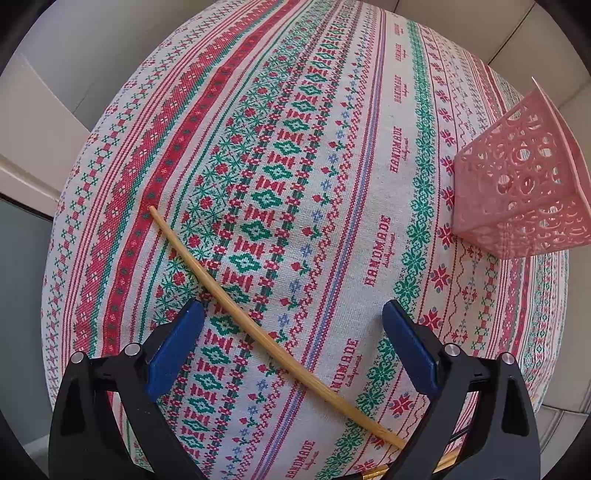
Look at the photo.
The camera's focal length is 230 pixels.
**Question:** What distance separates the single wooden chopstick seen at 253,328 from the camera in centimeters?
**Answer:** 10.9 centimeters

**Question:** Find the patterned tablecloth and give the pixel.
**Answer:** 332,148

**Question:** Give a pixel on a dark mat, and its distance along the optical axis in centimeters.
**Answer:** not in frame

